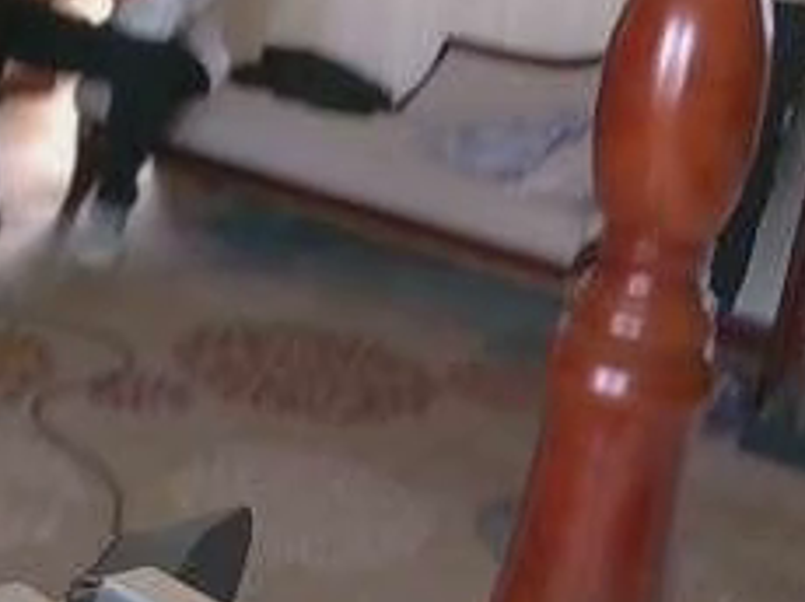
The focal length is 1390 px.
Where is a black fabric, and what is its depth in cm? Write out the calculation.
Pixel: (292, 75)
Edge pixels: (255, 62), (393, 101)
Span in the image = √((393 − 255)² + (101 − 62)²) = 143 px
True span ≈ 42.1 cm
Depth = focal length × true span / span in the image = 1390 × 42.1 / 143 = 409.2 cm
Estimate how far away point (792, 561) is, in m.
2.506
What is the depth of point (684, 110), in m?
0.636
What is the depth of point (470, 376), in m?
3.117
